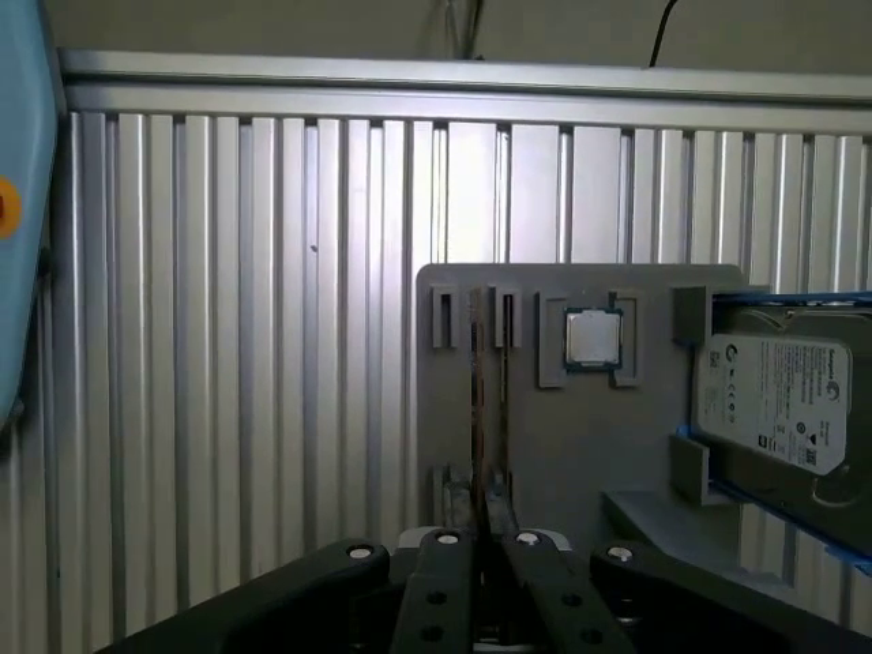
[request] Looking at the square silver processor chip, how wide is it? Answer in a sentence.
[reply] In reality, the square silver processor chip is 1.3 inches wide.
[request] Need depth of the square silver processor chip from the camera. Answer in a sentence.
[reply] The z-distance from the camera to the square silver processor chip is 12.6 inches.
